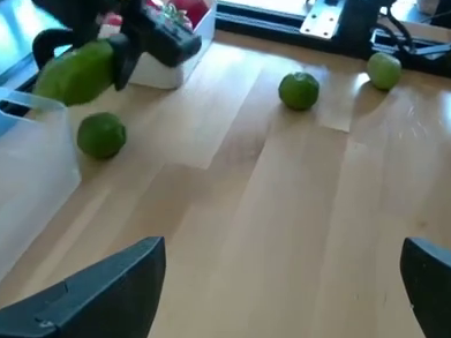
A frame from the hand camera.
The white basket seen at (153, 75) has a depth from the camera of 49.3cm.
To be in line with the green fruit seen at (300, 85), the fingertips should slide 5.0cm right.
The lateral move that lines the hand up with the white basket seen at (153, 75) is 14.1cm left.
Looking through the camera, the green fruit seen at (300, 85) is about 47.1cm away.
